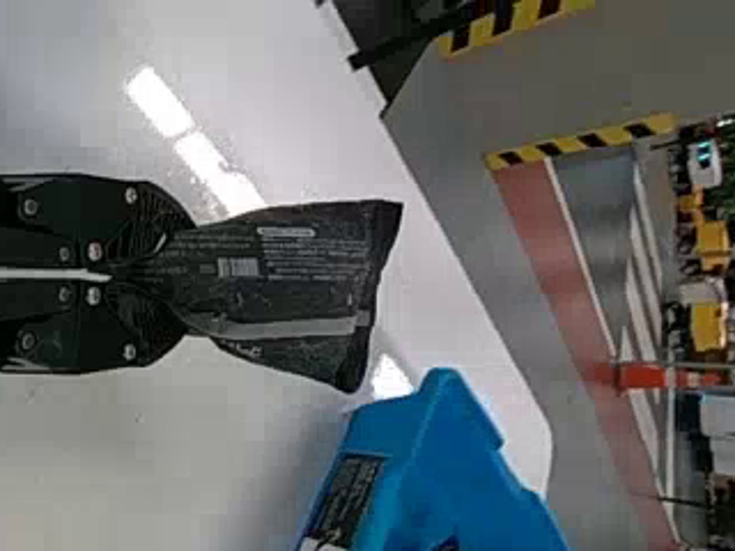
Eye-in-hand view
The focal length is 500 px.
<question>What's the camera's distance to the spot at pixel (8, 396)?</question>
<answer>It's roughly 0.19 metres from the lens.</answer>
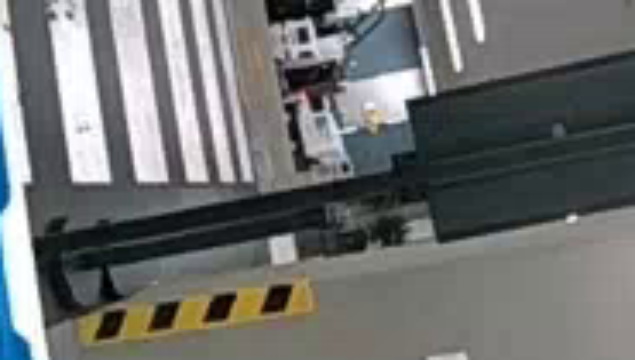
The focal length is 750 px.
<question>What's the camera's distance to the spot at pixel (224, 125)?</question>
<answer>It's roughly 5.63 metres from the lens.</answer>
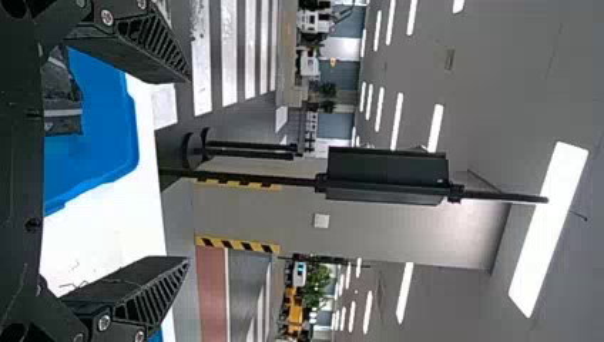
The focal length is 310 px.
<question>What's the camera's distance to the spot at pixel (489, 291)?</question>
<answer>It's roughly 2.68 metres from the lens.</answer>
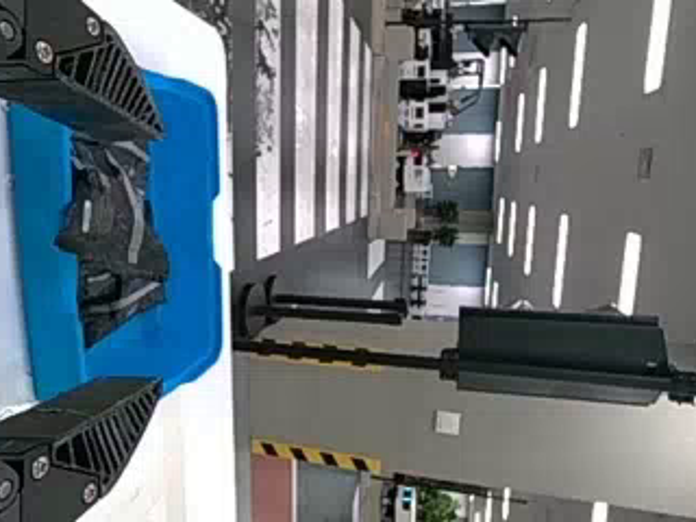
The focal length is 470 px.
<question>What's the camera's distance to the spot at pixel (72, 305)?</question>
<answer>It's roughly 0.36 metres from the lens.</answer>
